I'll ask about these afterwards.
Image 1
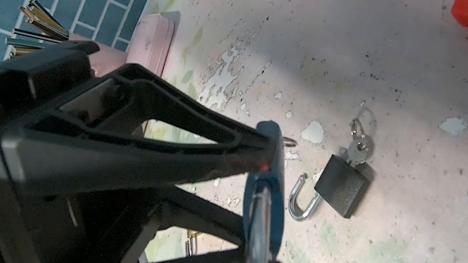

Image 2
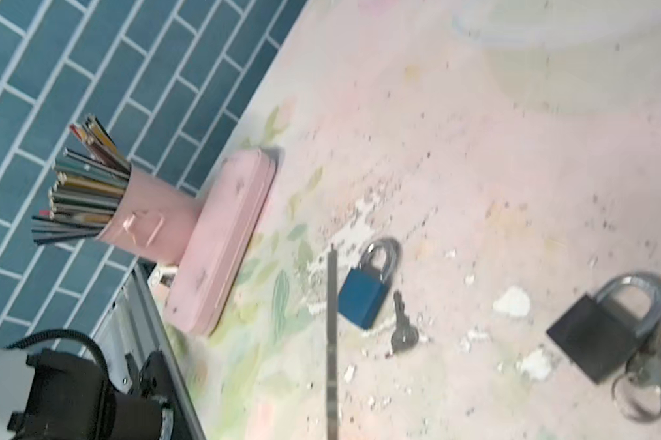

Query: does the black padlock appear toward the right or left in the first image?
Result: right
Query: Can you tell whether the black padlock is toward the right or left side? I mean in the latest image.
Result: right
